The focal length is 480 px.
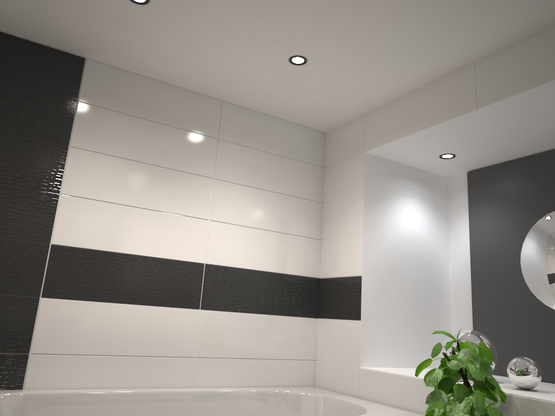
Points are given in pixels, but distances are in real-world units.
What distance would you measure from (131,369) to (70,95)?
1.60 meters

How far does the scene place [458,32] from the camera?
238cm

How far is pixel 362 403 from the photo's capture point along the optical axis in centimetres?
267

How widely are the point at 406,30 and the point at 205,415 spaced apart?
236 cm

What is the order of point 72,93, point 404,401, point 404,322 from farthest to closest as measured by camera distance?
1. point 404,322
2. point 72,93
3. point 404,401

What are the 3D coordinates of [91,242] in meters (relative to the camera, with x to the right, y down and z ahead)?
(-1.04, 0.28, 2.69)

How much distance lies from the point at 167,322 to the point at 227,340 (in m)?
0.41

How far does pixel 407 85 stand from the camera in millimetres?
2931

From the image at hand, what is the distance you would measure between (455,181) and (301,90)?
1.44m

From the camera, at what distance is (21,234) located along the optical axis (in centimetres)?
251

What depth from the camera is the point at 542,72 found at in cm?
227

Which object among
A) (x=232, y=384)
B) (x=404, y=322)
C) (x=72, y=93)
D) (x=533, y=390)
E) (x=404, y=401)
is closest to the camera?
(x=533, y=390)

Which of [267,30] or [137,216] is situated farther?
[137,216]

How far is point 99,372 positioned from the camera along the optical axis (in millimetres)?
2585

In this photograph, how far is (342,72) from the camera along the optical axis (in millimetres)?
2837

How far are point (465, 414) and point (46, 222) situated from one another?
2223 mm

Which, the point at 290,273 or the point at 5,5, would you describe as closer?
the point at 5,5

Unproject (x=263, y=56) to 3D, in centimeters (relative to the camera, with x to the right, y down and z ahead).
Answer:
(-8, -77, 272)

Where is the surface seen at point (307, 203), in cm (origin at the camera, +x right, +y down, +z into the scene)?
(22, 8, 353)

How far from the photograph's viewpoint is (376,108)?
3.27 m

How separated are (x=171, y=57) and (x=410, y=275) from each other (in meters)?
2.12

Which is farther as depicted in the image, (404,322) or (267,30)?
(404,322)

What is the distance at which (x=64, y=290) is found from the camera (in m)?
2.57
